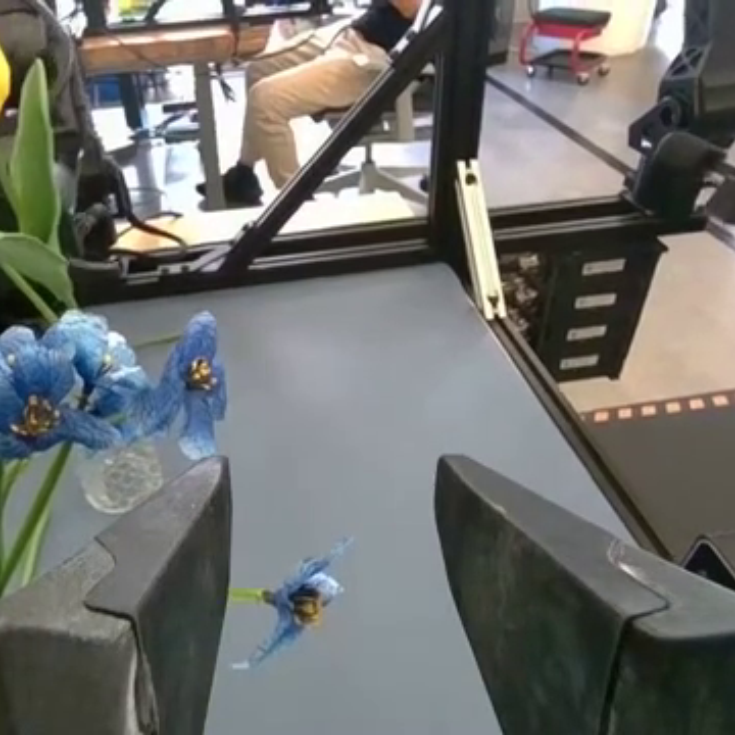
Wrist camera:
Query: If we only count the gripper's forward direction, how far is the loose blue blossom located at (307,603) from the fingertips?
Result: 0.008 m
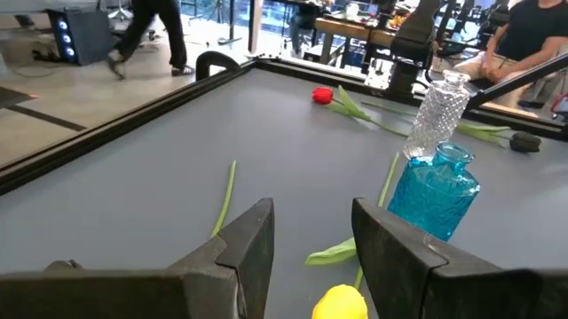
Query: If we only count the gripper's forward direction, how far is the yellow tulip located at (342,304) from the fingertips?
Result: 0.058 m
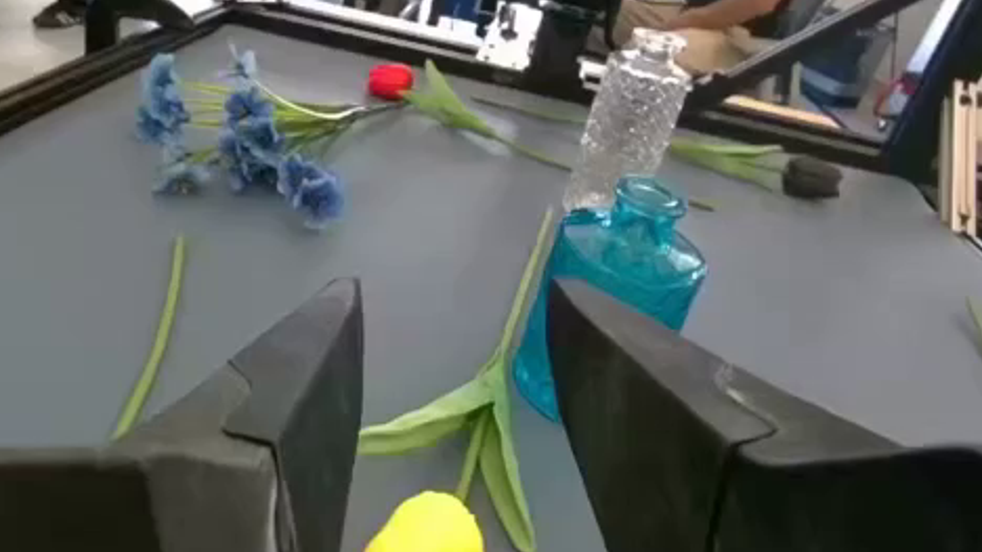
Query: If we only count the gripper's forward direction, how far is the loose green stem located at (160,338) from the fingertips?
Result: 0.171 m
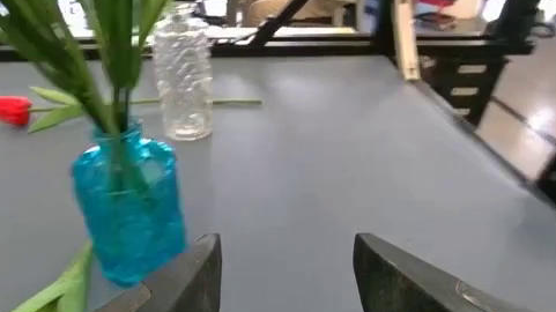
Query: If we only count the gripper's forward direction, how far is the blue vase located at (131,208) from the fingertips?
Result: 0.110 m
